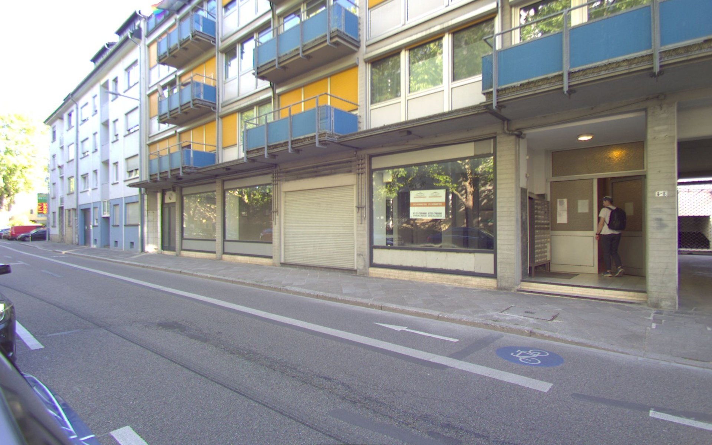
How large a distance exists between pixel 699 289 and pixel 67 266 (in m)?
20.9

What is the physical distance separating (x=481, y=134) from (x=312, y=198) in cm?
572

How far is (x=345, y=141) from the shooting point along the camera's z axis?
32.0 ft

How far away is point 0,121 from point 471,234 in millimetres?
100884

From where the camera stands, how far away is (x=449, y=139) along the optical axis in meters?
8.77

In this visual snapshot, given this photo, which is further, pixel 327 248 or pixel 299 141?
pixel 327 248

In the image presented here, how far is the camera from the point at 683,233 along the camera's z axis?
19.9ft

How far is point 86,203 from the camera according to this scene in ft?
97.2

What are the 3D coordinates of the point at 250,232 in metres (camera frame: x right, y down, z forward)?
(-5.79, 0.63, 21.41)

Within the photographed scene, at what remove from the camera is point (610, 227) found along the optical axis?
8.43 m

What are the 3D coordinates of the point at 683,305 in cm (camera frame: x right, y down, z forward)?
(535, 132, 595)

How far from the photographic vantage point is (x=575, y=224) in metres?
9.18

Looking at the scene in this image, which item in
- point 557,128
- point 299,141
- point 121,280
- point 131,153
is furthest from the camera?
point 131,153

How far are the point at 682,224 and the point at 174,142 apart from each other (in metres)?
19.8

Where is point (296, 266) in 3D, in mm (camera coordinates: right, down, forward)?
(-1844, 1502, 12538)

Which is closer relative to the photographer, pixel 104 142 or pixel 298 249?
pixel 298 249

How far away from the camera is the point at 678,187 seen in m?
6.06

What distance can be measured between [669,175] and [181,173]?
49.5ft

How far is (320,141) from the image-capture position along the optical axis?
32.0ft

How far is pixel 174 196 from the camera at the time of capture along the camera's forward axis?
1901 centimetres

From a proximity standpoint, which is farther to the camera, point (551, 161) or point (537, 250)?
point (551, 161)

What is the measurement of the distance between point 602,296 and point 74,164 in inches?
1532

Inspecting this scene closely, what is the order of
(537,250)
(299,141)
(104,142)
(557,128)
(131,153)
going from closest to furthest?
(557,128) → (537,250) → (299,141) → (131,153) → (104,142)
